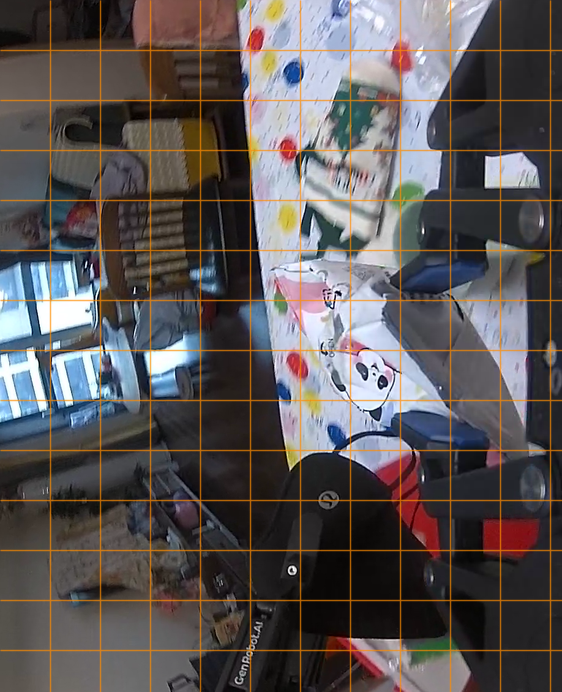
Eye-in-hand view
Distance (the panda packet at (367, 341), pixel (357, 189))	0.3 m.
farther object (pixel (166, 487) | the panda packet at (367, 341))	Pixel (166, 487).
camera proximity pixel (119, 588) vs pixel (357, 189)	Pixel (357, 189).
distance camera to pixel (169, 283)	1.8 m.
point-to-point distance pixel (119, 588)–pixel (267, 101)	3.5 m.
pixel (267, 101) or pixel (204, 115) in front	Pixel (267, 101).
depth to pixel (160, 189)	1.8 m.
